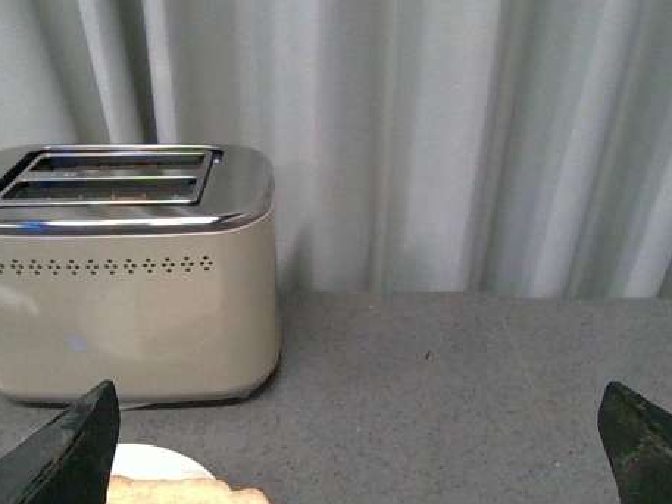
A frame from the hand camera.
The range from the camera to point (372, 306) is 62.4 centimeters.
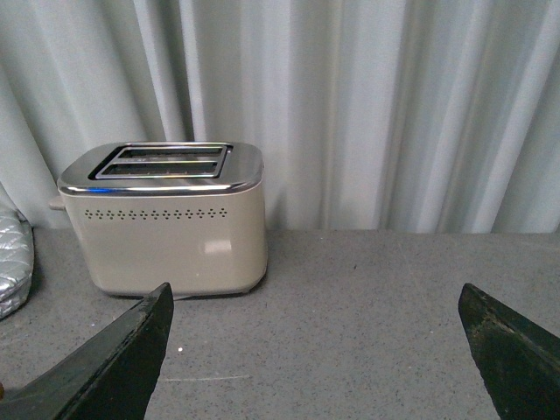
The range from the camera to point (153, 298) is 8.8 centimeters.
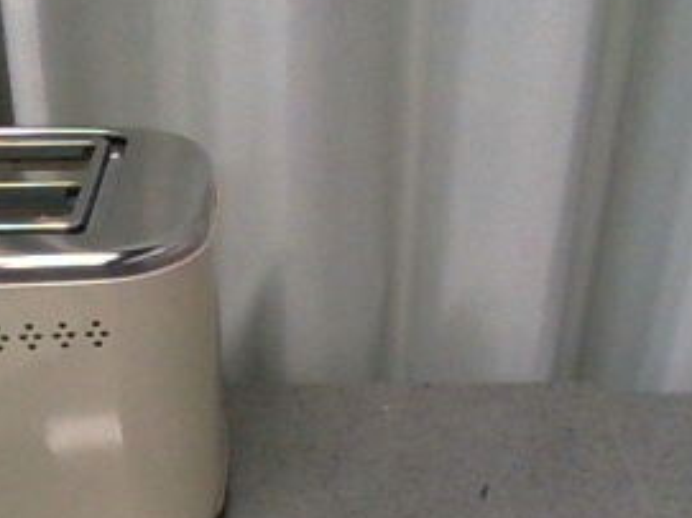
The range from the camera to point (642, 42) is 59.4 centimeters.
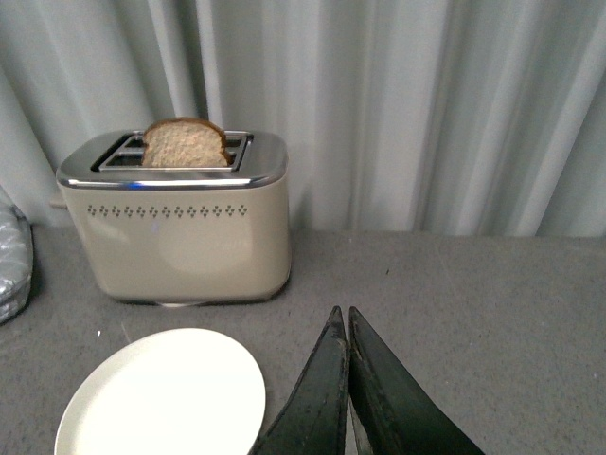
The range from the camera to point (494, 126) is 52.8 centimeters.
